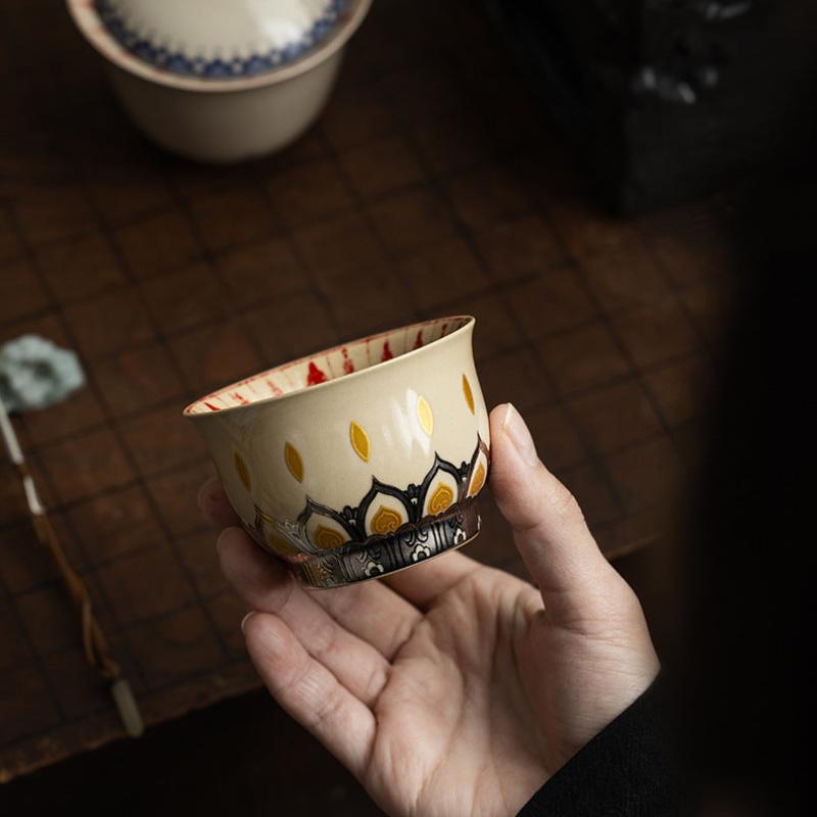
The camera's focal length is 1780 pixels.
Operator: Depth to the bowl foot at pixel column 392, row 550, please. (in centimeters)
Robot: 47.6 centimeters
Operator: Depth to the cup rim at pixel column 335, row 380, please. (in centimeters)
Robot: 44.7 centimeters
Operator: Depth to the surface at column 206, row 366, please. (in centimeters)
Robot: 66.2 centimeters
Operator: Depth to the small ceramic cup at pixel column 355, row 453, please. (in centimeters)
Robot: 46.0 centimeters
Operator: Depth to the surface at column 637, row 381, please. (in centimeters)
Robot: 66.1 centimeters
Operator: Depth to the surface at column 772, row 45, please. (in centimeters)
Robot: 65.5 centimeters
